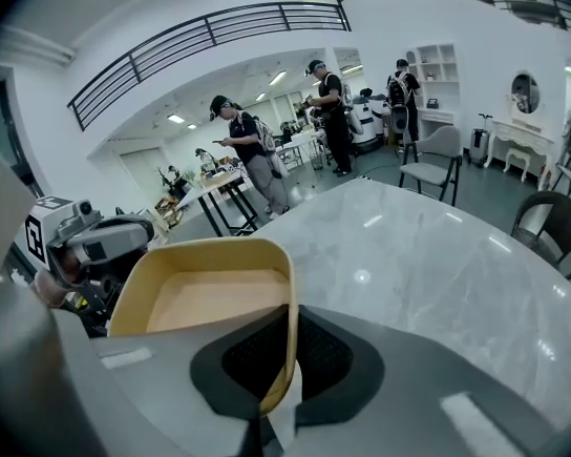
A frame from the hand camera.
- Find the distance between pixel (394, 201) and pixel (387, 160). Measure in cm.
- 242.2 centimetres
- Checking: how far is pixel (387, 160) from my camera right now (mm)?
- 2200 millimetres
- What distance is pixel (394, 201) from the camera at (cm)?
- 45.3 centimetres
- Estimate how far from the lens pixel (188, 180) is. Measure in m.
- 1.335 metres
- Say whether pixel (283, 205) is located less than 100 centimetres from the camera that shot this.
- nope
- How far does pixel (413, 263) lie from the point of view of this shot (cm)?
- 28.4 centimetres
